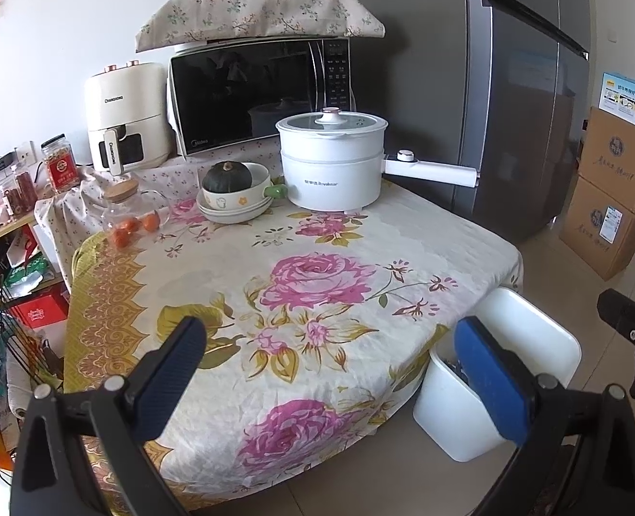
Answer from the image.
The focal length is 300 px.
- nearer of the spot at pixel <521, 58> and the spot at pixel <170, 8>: the spot at pixel <170, 8>
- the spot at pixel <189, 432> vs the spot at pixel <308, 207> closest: the spot at pixel <189, 432>
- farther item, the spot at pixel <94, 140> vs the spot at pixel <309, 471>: the spot at pixel <94, 140>
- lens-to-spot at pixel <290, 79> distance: 62 centimetres
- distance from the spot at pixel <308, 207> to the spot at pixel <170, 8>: 54 centimetres
